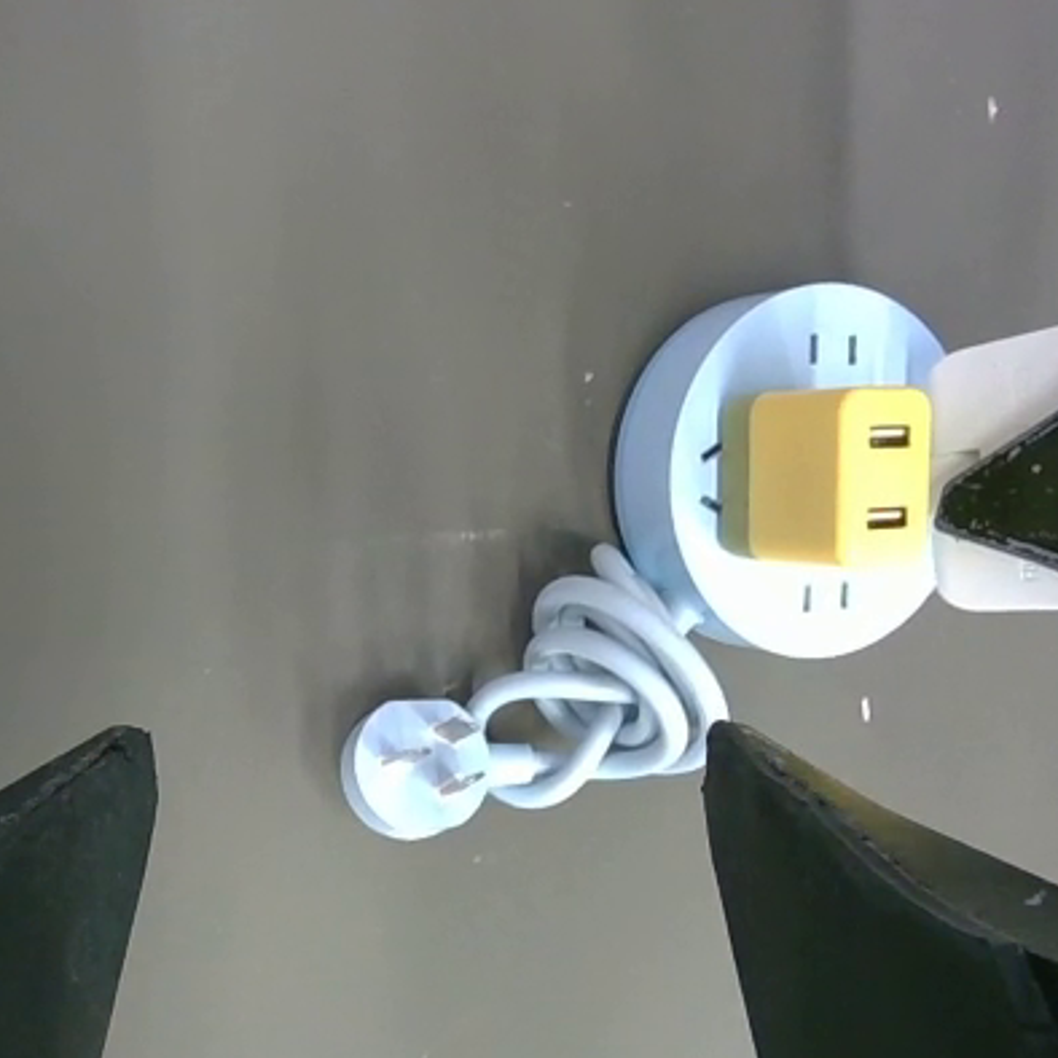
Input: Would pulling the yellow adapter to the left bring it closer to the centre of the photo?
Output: yes
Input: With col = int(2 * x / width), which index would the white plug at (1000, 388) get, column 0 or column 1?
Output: column 1
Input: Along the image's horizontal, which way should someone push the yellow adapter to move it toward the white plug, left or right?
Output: right
